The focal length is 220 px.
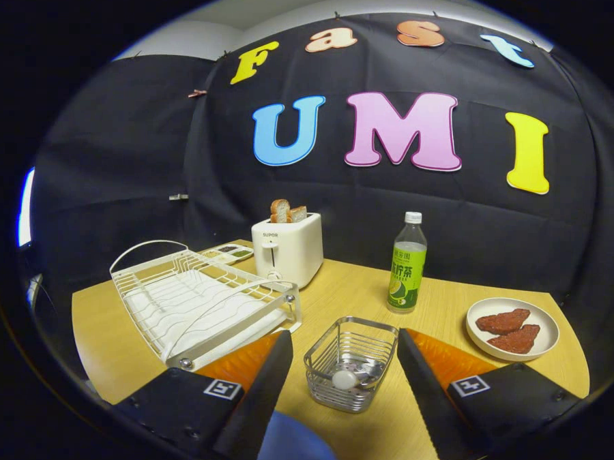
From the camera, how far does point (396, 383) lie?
0.20 meters

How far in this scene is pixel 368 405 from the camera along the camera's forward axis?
0.491 ft

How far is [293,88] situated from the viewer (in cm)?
67.0

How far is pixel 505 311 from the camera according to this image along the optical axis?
0.892 feet

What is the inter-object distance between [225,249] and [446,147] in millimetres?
773

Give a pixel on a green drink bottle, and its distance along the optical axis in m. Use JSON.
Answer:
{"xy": [408, 263], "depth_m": 0.334}

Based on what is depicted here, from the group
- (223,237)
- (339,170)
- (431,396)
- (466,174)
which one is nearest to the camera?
(431,396)

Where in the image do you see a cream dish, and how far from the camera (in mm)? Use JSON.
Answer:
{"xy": [512, 329], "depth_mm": 212}

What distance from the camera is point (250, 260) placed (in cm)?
66.5

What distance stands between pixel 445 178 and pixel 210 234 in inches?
39.92

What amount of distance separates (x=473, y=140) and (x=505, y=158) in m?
0.11

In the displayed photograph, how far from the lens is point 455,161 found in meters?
0.48

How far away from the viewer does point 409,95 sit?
1.620 feet

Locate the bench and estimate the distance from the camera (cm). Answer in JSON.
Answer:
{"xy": [376, 290], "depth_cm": 45.6}

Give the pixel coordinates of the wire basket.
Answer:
(352, 362)

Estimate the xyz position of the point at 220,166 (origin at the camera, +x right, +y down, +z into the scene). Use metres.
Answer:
(-0.394, -0.324, 0.912)

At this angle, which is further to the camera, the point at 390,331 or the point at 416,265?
the point at 416,265

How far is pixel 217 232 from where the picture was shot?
1.01 metres

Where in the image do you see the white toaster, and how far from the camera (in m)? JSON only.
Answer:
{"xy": [287, 249], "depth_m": 0.443}

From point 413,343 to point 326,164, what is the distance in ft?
2.10

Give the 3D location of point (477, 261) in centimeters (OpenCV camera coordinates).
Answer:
(48.4, 9.8, 50.0)

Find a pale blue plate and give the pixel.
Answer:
(294, 454)

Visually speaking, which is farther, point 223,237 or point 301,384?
point 223,237
